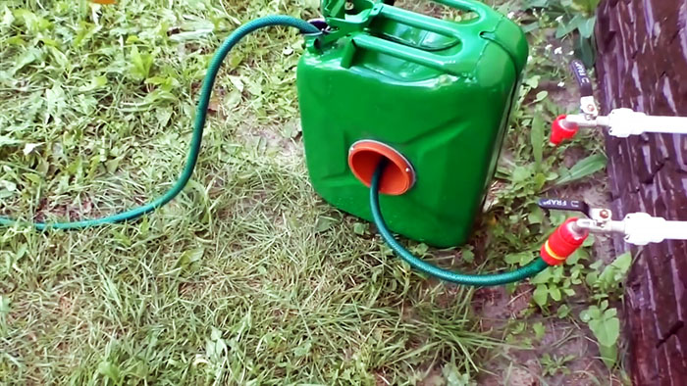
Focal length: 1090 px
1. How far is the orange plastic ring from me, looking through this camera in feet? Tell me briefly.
Somewhere near 6.5 feet.
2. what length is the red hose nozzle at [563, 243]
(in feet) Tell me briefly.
Somewhere around 0.2 feet.
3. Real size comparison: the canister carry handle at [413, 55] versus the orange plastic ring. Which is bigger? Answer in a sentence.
my pick is the canister carry handle
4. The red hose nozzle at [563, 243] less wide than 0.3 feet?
Yes.
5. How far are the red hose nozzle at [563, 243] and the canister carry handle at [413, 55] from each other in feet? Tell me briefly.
About 1.3 feet.
